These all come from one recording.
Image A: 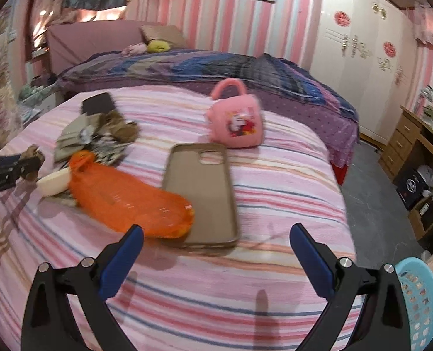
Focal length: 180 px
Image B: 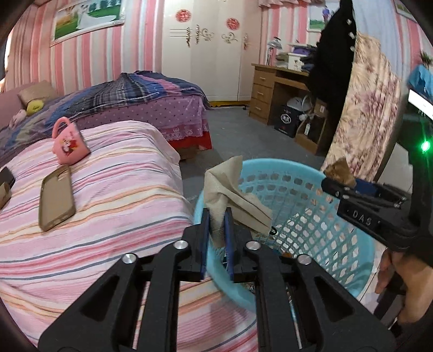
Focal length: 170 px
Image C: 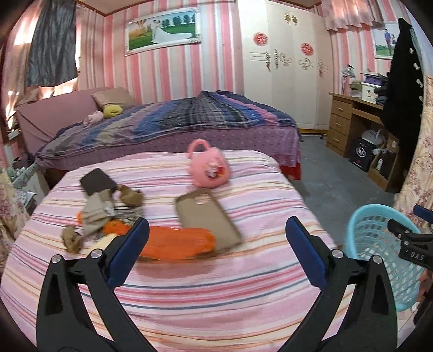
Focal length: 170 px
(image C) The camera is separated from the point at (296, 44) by 168 centimeters.
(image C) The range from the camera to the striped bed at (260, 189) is 32 centimeters.
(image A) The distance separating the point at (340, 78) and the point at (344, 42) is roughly 47 centimeters.
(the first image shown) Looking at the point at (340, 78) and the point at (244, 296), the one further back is the point at (340, 78).
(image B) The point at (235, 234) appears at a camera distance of 9 centimeters.
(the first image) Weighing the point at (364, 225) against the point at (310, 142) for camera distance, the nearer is the point at (310, 142).
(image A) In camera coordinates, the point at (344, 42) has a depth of 121 centimeters.
